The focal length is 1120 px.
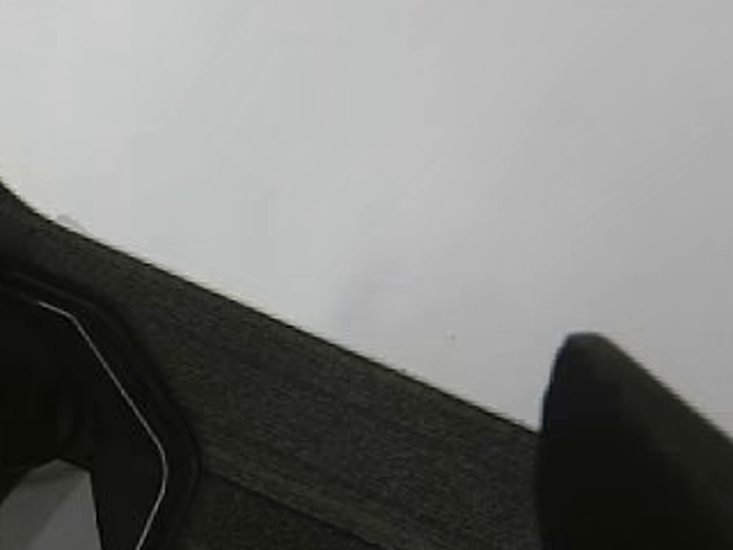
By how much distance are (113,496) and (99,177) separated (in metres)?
0.608

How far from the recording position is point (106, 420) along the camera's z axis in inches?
33.45

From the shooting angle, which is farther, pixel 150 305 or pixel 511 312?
pixel 150 305

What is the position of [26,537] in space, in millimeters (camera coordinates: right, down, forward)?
(-218, 167, 721)

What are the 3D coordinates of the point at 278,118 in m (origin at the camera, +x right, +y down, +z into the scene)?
(-0.021, -0.038, 0.271)

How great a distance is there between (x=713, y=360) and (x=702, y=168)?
4.7cm

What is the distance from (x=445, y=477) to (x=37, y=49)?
754 millimetres

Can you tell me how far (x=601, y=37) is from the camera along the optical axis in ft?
0.912

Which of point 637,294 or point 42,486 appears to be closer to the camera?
point 637,294

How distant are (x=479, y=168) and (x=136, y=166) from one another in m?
0.084

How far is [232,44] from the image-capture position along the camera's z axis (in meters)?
0.270

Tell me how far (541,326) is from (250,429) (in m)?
0.703

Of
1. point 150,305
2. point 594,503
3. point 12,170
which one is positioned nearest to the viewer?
point 594,503

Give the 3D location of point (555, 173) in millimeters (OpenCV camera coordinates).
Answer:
(46, -25, 278)

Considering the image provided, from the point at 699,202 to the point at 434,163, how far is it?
0.065 metres

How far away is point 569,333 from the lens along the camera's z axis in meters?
0.278

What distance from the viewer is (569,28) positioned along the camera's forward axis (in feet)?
0.910

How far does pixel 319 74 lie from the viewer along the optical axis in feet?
0.892

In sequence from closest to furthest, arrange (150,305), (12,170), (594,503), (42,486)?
(594,503) → (12,170) → (42,486) → (150,305)

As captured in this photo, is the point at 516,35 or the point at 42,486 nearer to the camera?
the point at 516,35

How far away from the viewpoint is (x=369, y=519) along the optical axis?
3.174ft

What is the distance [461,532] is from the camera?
0.974m

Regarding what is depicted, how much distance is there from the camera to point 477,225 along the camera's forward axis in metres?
0.276
